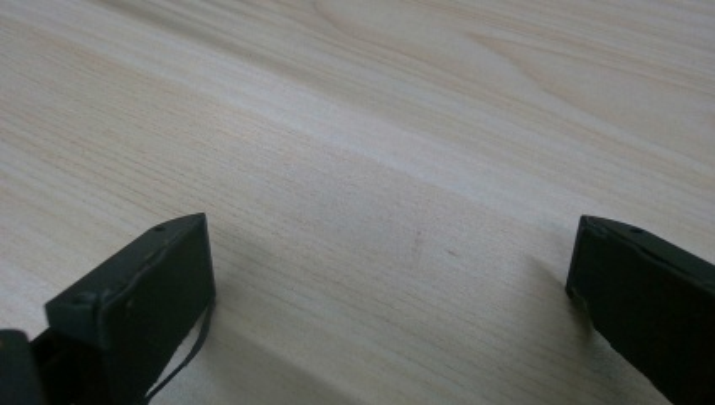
Q: Find the distance between point (518, 22) and the camera. [cm] Just the number.
A: 14.7
Q: Find the distance between point (392, 124) and the camera. [cm] Just the number.
A: 12.5
Q: Find the distance between point (85, 90) and the camera. [cm] Just the number.
A: 13.1
Q: Find the distance between point (505, 137) and the camera. [cm] Just the number.
A: 12.2
Q: Find the distance between point (505, 85) and the camera. [cm] Just the number.
A: 13.2
